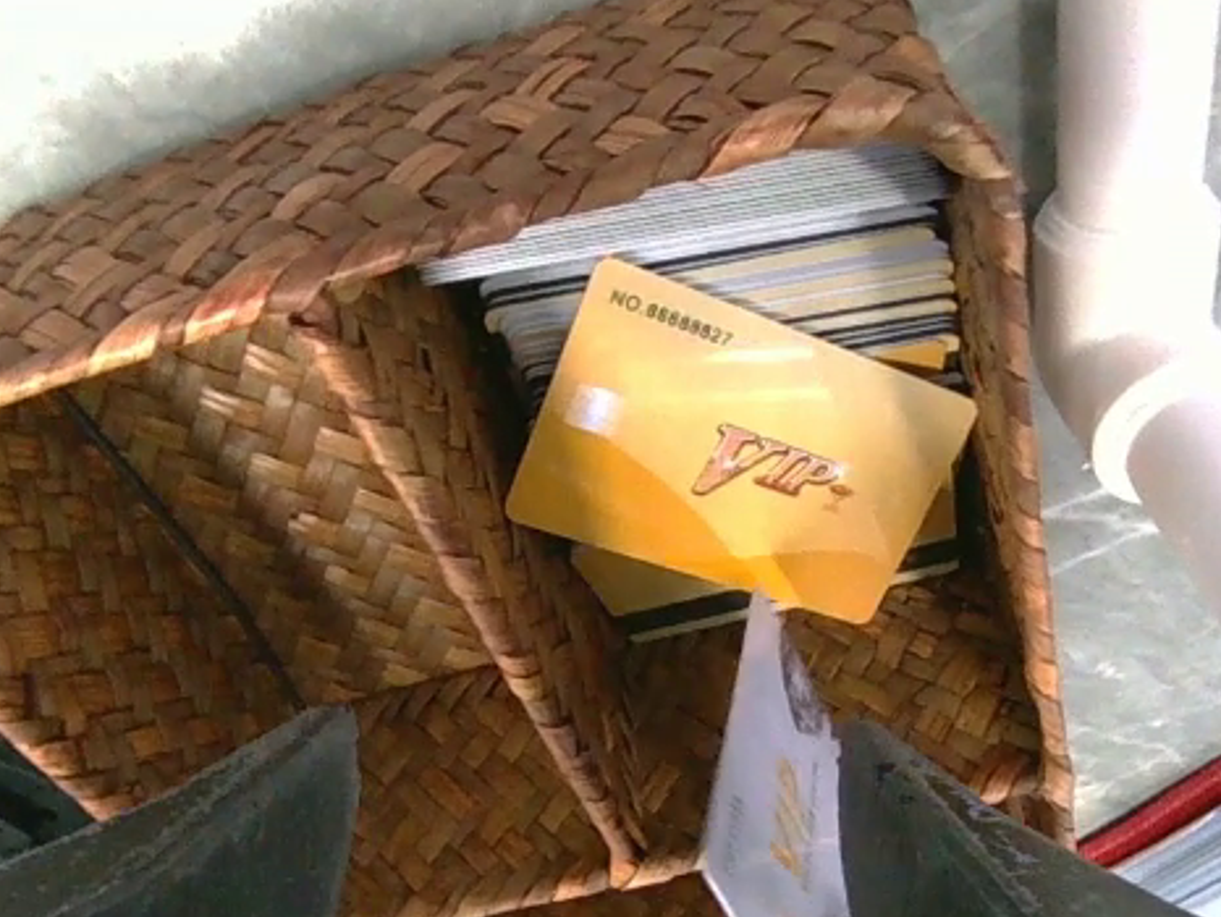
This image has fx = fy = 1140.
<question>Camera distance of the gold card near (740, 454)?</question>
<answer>Around 22.6 cm</answer>
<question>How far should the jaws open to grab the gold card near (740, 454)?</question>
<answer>Around 5.3 cm</answer>
